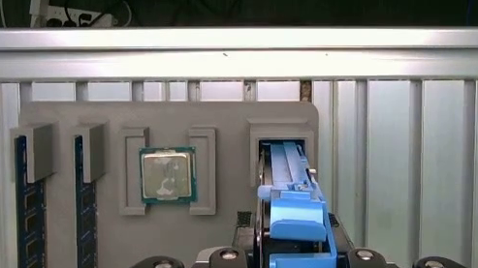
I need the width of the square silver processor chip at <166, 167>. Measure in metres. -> Looks like 0.033 m.
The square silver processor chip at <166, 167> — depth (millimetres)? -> Approximately 253 mm.
